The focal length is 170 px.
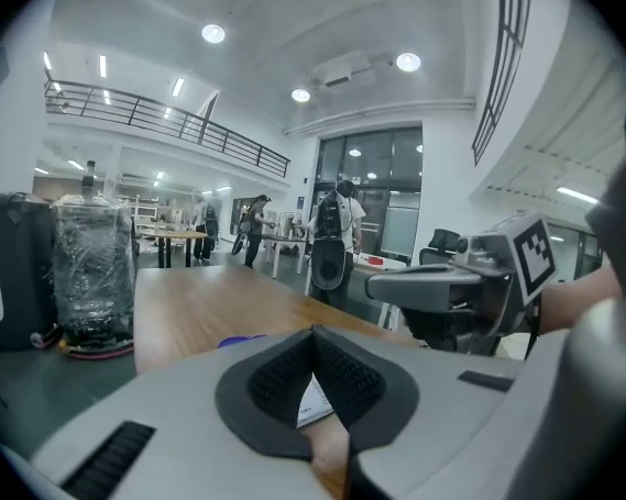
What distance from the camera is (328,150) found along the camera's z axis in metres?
4.945

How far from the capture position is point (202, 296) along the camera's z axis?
1.596ft

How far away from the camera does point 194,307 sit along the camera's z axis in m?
0.410

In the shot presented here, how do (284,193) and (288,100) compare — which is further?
(284,193)

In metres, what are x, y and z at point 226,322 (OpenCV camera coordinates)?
(-0.225, 0.190, 0.383)

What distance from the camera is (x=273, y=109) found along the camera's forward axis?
3972 mm

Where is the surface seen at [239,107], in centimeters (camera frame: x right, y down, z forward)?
(-206.2, -403.3, 354.5)

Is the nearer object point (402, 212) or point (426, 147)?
point (426, 147)

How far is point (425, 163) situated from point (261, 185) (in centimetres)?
451.5

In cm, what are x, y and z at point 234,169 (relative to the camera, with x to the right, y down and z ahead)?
(-205.8, -212.2, 387.5)

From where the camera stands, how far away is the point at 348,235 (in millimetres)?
1303

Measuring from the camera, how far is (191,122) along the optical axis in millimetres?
2787

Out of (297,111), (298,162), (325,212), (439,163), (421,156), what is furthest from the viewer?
(298,162)

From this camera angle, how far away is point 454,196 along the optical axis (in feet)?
9.220

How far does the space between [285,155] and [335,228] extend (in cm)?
522.3

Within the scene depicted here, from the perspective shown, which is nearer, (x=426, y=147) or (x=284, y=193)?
(x=426, y=147)

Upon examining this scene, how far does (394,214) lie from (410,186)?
849 mm

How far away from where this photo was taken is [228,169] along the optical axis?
3750 millimetres

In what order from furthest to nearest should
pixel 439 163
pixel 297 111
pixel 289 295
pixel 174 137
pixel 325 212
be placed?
pixel 297 111
pixel 439 163
pixel 174 137
pixel 325 212
pixel 289 295

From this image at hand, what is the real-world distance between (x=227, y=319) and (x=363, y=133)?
560.5 centimetres

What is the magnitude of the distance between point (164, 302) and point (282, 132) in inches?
244.06

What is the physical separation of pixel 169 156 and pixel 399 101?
549.7cm

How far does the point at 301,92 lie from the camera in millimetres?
3132
